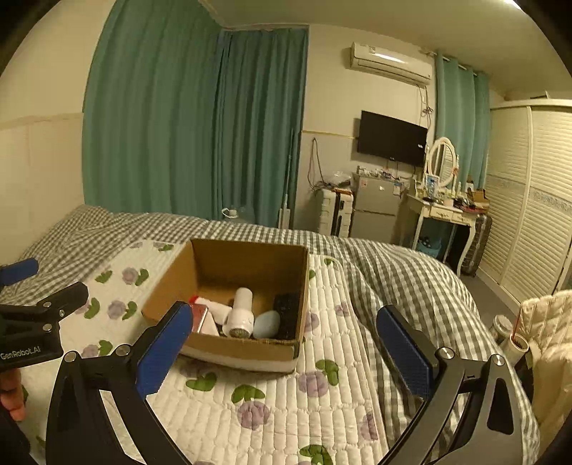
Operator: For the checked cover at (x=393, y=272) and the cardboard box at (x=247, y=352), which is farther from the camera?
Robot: the checked cover
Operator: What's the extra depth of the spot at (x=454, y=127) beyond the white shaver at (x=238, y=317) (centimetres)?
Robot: 127.0 cm
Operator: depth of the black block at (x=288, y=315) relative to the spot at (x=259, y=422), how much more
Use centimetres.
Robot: 14.7 cm
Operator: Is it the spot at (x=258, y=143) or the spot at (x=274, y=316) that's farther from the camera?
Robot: the spot at (x=258, y=143)
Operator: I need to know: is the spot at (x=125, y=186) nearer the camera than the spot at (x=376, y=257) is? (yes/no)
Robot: no
